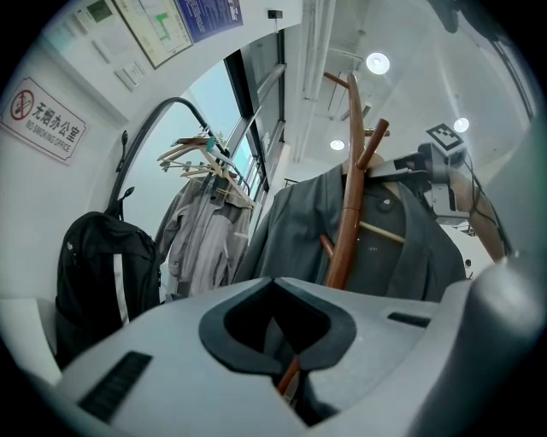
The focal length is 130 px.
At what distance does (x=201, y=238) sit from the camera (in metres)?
0.735

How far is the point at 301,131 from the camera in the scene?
3770 mm

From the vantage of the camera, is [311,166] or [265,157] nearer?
[265,157]

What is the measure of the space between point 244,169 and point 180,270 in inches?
66.55

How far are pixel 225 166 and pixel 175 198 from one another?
1.264 ft

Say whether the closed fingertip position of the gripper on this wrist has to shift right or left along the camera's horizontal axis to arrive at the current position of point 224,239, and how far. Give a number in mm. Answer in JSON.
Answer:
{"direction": "left", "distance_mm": 307}

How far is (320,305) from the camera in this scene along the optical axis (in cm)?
6.3

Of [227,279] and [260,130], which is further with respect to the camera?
[260,130]

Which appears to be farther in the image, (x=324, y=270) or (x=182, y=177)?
(x=182, y=177)

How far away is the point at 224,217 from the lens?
77.7 cm

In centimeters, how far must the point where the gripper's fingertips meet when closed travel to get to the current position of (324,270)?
14.4

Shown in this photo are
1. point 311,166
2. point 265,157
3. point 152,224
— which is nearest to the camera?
point 152,224

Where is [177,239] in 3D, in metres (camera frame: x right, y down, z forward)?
(-0.596, 0.147, 0.698)

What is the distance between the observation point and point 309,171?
5.142m

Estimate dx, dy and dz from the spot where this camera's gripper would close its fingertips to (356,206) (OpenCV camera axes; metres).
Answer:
(0.132, -0.069, 0.083)

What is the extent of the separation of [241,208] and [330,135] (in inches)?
188.46

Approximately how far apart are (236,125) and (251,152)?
2.112 feet

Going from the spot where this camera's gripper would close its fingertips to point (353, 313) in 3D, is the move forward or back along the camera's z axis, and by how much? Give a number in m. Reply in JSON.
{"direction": "back", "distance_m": 0.060}

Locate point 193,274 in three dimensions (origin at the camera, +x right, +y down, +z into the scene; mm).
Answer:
(-498, 369, 702)

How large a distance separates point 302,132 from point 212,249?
4.507 metres

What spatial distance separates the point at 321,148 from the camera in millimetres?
4655

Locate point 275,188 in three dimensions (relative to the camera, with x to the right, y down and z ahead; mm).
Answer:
(96, -900, 4093)

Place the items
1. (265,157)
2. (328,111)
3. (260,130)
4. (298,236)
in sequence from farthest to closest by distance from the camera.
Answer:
1. (328,111)
2. (265,157)
3. (260,130)
4. (298,236)

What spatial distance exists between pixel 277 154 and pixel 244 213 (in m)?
3.937

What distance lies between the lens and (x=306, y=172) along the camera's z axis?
16.834 feet

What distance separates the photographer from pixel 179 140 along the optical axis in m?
0.477

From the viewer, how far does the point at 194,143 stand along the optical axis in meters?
0.468
